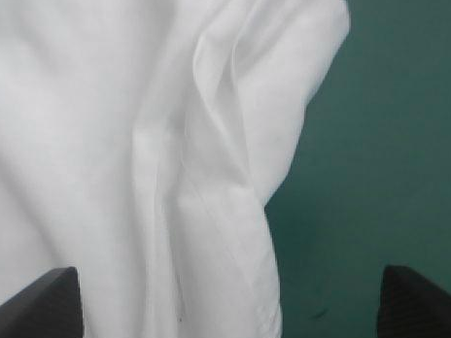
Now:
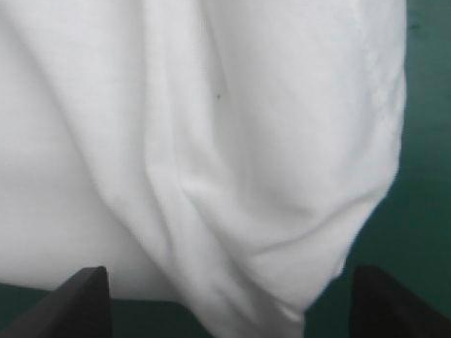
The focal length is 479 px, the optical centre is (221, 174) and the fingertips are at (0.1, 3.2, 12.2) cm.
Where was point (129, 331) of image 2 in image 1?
out of view
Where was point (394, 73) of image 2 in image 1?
[273, 313]
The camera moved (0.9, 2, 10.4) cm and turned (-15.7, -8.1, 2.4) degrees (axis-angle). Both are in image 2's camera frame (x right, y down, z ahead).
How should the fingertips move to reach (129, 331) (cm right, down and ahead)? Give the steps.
Match in image 1: out of view, so can't triangulate
Depth by eye ≈ 17.1 cm
Right of the camera = (x − centre x) × depth ÷ focal length = (129 − 221) × 17.1 ÷ 479 = -3.3 cm
Down from the camera = (y − centre y) × depth ÷ focal length = (331 − 174) × 17.1 ÷ 479 = 5.6 cm
From the fingertips = (right, down, depth) − fingertips = (-3.3, 5.6, 17.1) − (0.1, 3.2, 12.2) = (-3.4, 2.4, 4.9) cm
Between the fingers? no
